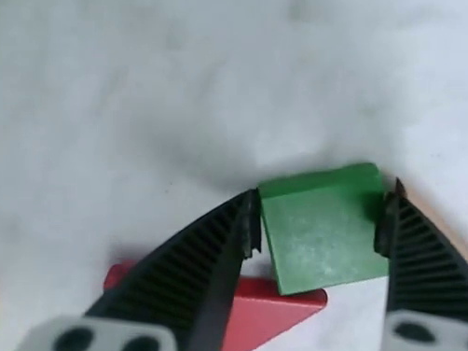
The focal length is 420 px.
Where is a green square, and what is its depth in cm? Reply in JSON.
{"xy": [323, 238], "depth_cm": 11.7}
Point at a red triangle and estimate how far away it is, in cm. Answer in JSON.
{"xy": [263, 306], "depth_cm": 12.3}
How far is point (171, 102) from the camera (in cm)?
10.9
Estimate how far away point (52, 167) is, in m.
0.11
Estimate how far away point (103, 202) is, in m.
0.12
